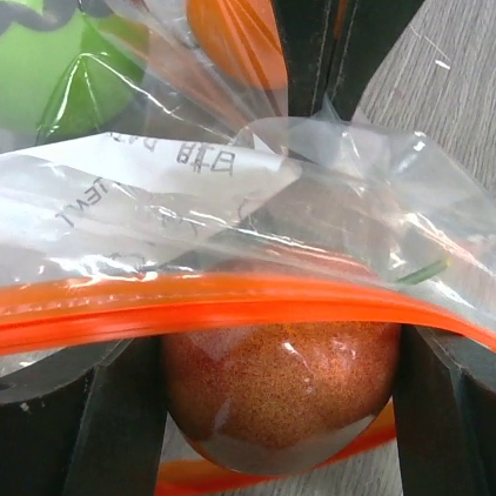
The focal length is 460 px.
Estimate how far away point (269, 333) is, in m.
0.10
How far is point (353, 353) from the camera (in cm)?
10.3
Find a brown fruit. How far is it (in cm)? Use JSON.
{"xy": [268, 400], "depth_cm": 9.8}
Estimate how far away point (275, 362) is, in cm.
9.9
